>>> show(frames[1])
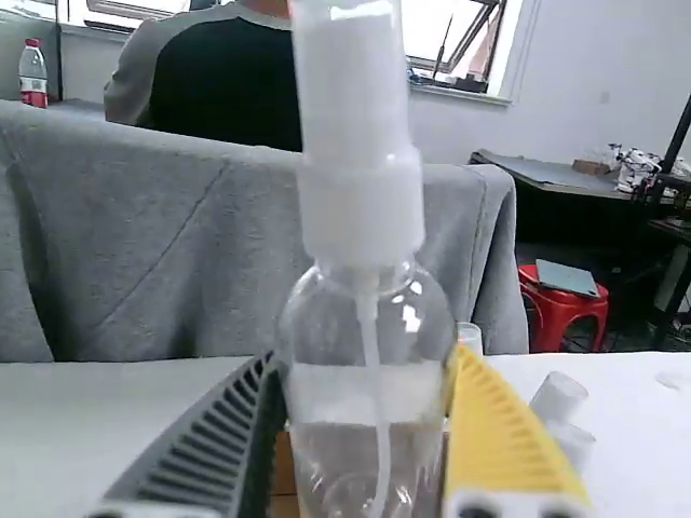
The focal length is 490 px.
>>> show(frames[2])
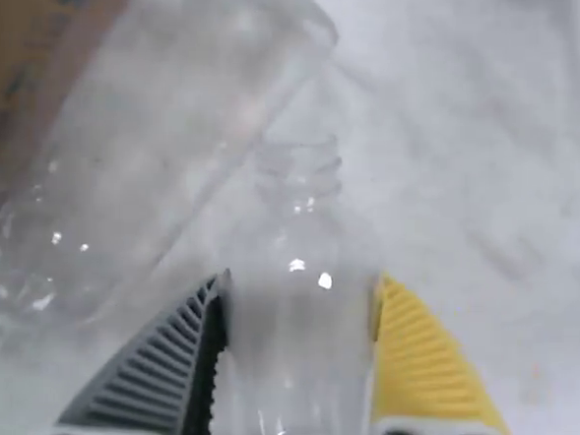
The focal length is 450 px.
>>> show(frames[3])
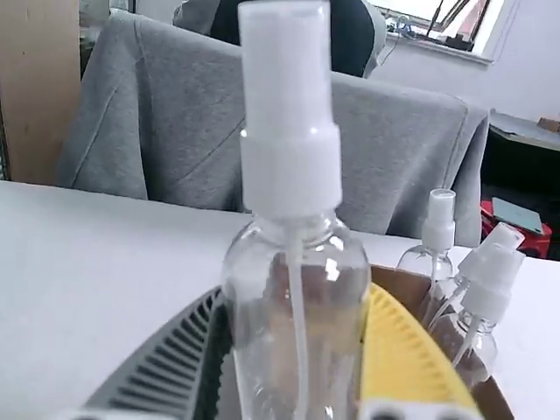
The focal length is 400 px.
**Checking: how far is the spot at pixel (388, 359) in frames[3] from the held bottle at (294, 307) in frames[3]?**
0.02 m

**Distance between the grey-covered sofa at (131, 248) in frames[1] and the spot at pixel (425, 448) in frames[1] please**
0.37 m

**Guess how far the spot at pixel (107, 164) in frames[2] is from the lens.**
0.11 m

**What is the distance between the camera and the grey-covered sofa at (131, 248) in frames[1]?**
0.42 m

